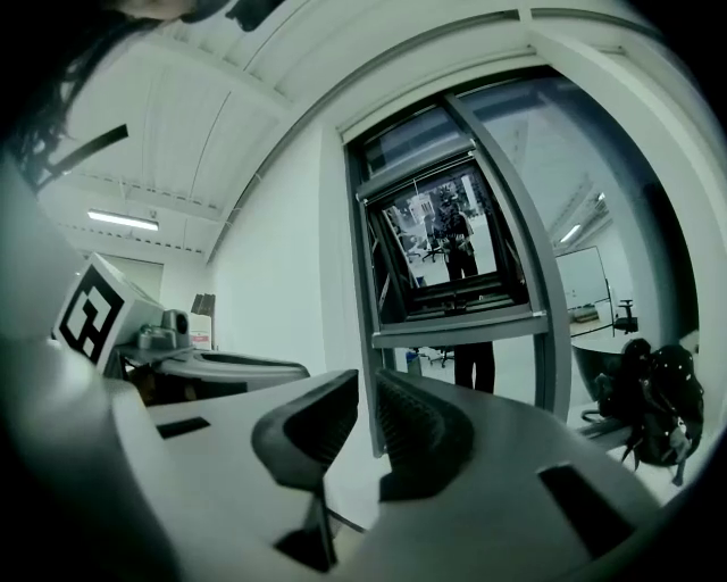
| the surface at (239, 168) distance from viewpoint (inches) | 54.1 |
| the surface at (377, 192) z distance from camera (inches) | 35.7 |
| closer: the surface at (353, 147) or the surface at (358, 358) | surface at (358, 358) |
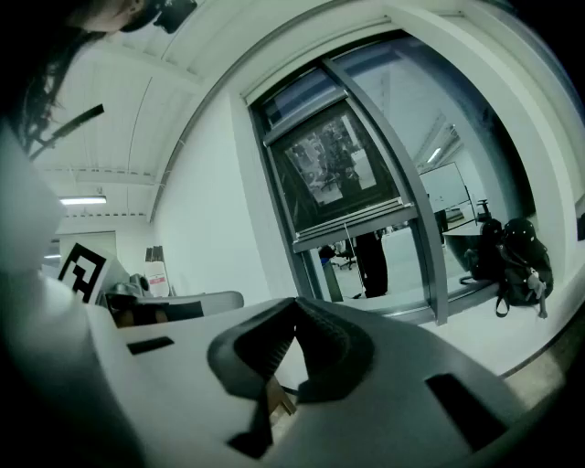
| the surface at (247, 252) distance from viewpoint (inches) | 28.5 |
| the surface at (213, 159) z distance from camera (inches) | 35.1 |
| closer: the surface at (337, 143) or the surface at (284, 110) | surface at (337, 143) |
